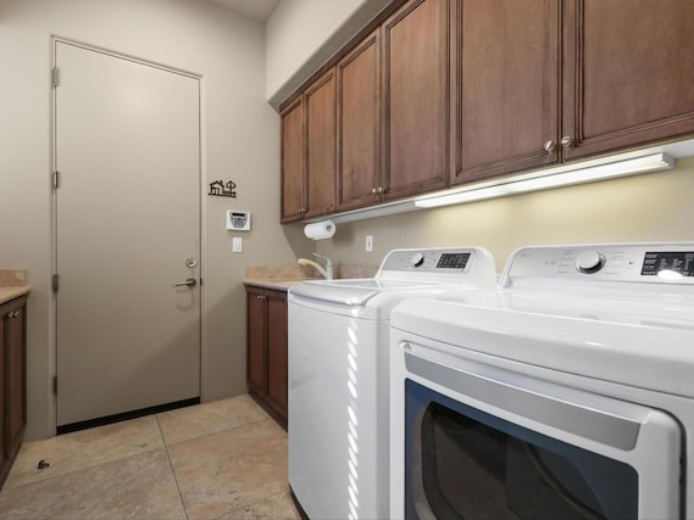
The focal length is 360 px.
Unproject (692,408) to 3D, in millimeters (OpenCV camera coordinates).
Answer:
(428, 184, 430)

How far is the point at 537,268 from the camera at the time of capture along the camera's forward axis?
121cm

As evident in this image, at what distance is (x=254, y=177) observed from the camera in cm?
288

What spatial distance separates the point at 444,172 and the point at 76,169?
225 centimetres

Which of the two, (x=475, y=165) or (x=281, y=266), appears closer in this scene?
(x=475, y=165)

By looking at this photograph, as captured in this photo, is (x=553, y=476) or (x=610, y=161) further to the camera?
(x=610, y=161)

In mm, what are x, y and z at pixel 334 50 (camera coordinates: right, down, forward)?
(-71, -1271, 2171)

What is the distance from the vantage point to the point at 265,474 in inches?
70.9

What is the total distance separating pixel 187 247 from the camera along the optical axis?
8.65ft

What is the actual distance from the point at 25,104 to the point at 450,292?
2622 mm

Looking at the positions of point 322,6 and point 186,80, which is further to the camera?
point 186,80

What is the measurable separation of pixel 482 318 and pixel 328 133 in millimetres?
1872

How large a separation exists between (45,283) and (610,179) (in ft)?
9.66

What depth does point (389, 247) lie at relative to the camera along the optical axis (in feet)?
7.45

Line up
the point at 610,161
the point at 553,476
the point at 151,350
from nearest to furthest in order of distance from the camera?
the point at 553,476 < the point at 610,161 < the point at 151,350

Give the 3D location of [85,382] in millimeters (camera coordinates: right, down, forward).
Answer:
(-1650, 780, 2316)

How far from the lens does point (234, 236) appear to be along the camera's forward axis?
280 centimetres

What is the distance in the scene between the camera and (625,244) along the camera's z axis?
1032 mm

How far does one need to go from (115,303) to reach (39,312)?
374mm

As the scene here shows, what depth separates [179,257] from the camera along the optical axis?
262cm

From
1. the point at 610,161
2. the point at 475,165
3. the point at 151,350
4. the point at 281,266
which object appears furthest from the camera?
the point at 281,266

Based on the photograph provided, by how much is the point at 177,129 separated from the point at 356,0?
1.54m

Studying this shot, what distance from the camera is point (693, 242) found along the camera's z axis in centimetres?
91
